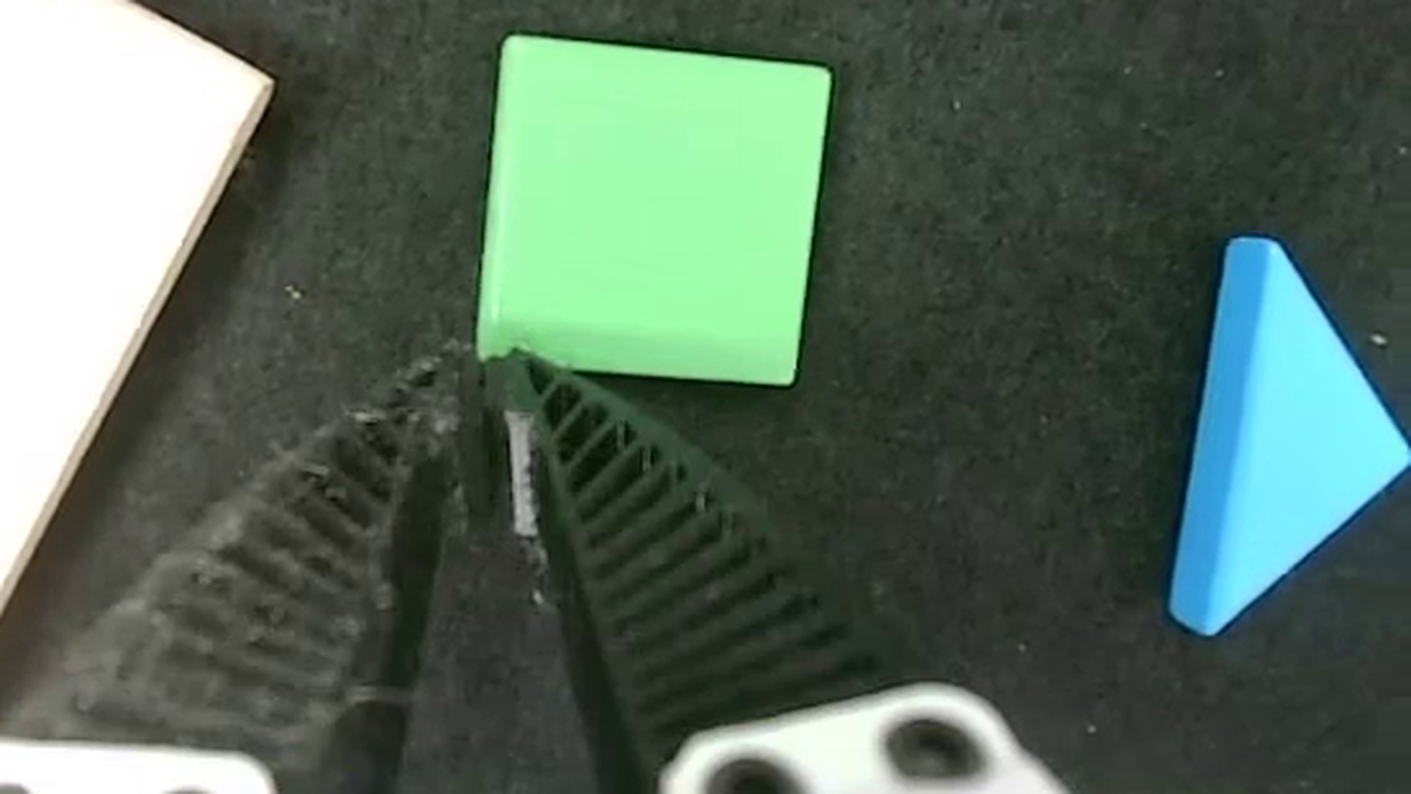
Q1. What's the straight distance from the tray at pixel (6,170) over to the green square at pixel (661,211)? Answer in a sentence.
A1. The green square lies at a distance from the tray of about 0.071 meters.

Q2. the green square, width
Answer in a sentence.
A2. A grasp on the green square requires a jaw opening of about 0.036 meters.

